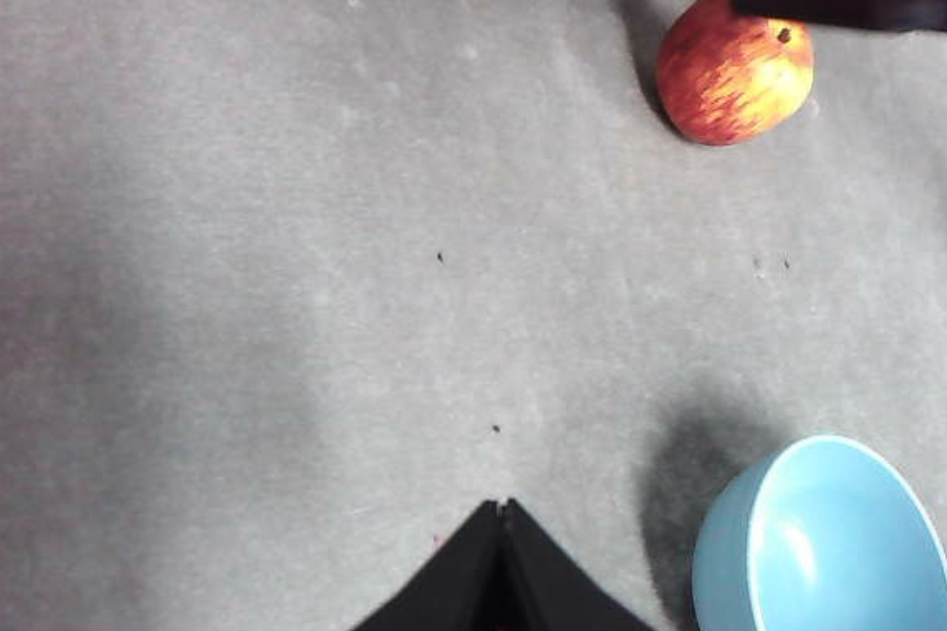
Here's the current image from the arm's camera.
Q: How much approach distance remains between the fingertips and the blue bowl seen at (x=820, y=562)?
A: 0.181m
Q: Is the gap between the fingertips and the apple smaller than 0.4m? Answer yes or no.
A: yes
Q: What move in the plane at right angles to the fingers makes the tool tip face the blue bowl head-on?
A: right: 0.148m, down: 0.132m
